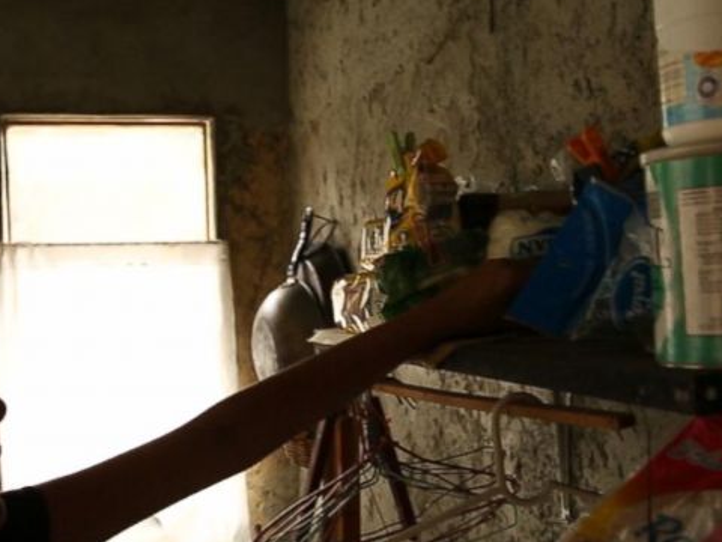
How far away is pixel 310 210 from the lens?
95.1 inches

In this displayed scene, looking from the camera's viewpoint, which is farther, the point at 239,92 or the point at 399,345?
the point at 239,92

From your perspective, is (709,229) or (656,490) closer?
(709,229)

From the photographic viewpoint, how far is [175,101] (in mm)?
2930

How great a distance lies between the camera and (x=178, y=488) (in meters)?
1.16

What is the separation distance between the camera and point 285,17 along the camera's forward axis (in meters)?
3.03

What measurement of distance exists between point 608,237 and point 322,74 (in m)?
1.91

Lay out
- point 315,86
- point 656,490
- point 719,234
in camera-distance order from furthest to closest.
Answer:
1. point 315,86
2. point 656,490
3. point 719,234

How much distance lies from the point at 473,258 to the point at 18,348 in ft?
6.46

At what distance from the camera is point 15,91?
2.80 meters

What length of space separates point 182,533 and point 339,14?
1.52 metres

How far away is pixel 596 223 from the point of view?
85 centimetres

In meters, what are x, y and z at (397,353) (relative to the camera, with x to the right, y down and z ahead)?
(0.04, 0.09, 1.02)

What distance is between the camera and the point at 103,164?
115 inches

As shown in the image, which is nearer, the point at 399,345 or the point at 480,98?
the point at 399,345

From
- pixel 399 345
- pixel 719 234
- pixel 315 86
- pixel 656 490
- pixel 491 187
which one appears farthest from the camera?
pixel 315 86

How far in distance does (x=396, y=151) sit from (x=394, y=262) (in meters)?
0.28

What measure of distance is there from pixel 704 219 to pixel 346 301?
949 millimetres

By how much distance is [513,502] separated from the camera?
3.38 feet

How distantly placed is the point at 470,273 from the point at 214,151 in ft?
6.72

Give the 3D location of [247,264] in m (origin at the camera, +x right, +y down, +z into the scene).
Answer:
(-0.35, -0.02, 2.97)

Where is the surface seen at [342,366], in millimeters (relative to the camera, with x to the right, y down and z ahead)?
(-21, 106, 1079)

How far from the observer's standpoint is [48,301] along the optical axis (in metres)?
2.73
